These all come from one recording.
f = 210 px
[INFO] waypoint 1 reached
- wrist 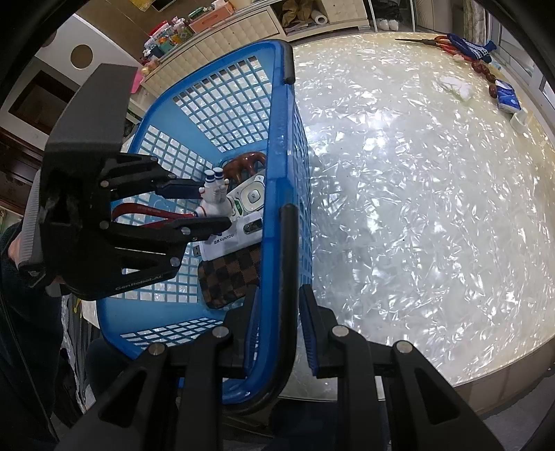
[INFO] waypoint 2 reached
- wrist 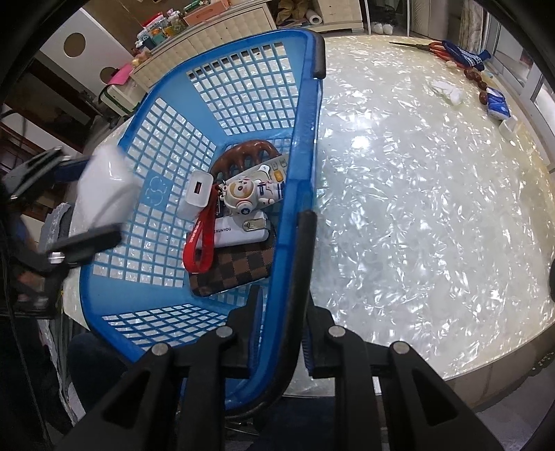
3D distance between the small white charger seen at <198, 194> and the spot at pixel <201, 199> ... 6 mm.
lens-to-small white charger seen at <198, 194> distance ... 204 mm.
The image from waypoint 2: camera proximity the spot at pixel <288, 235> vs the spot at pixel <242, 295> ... The spot at pixel <288, 235>.
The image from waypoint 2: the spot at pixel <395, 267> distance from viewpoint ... 198 mm.
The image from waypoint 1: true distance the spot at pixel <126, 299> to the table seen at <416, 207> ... 316 mm.
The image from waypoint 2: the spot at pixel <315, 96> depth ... 109 mm.
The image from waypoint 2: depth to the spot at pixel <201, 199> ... 205 mm.
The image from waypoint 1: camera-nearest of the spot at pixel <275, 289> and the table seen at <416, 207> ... The spot at pixel <275, 289>.
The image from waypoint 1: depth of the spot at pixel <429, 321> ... 164 mm.
